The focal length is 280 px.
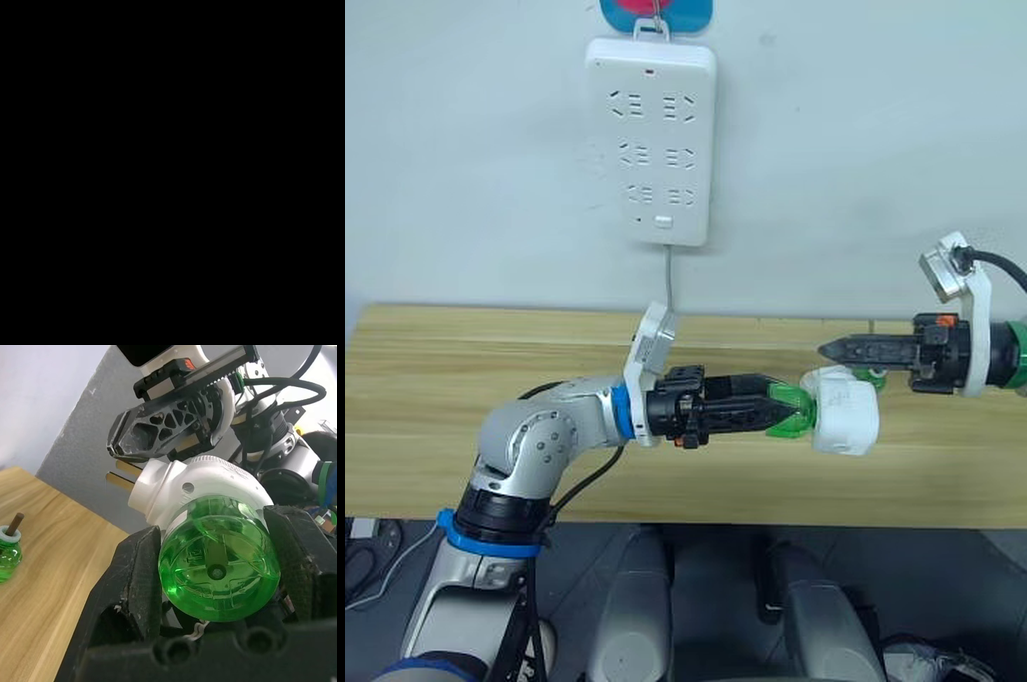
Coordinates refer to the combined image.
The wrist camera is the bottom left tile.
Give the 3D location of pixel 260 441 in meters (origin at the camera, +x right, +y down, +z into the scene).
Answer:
(0.096, -0.075, 0.280)

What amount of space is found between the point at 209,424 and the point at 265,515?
97 millimetres

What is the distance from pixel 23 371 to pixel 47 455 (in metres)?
0.341

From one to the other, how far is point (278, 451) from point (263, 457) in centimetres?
1.9

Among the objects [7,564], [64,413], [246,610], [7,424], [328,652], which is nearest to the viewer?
[328,652]

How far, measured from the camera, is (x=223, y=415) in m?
0.179

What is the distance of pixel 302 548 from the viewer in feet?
0.216

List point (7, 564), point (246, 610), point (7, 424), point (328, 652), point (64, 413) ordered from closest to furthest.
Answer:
1. point (328, 652)
2. point (246, 610)
3. point (7, 564)
4. point (7, 424)
5. point (64, 413)

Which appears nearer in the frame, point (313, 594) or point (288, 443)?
point (313, 594)

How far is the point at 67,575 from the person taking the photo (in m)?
0.353

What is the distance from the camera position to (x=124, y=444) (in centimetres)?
15.2

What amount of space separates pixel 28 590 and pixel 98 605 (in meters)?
0.269

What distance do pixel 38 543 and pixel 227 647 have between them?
1.172 ft

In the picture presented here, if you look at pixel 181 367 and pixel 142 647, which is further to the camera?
pixel 181 367

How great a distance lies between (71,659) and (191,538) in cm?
4.9

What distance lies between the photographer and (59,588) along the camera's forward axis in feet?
1.071

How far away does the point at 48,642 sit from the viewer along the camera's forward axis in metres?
0.264

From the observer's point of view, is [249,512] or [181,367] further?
[181,367]

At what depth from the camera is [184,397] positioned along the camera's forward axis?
165 millimetres

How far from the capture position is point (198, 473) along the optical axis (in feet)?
0.396

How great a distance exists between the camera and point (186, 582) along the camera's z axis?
10.1 cm

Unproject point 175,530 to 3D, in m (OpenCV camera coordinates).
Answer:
(0.003, 0.006, 0.098)

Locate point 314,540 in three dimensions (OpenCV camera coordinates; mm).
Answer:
(38, 7, 68)
